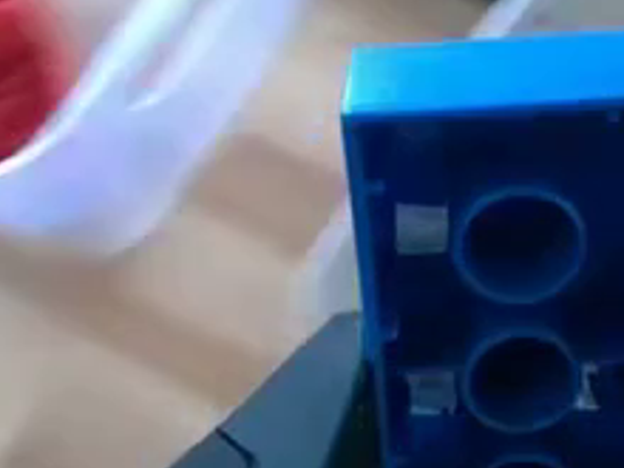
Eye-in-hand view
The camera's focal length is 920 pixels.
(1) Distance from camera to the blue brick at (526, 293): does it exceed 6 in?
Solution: Nope
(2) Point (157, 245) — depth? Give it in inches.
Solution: About 10.3 in
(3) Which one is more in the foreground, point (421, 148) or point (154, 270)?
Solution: Point (421, 148)
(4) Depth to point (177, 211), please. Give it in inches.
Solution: About 10.4 in
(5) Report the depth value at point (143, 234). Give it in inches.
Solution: About 10.3 in
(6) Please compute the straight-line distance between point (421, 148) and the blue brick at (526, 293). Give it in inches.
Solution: About 0.6 in
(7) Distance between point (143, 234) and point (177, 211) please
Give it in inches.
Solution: About 0.4 in
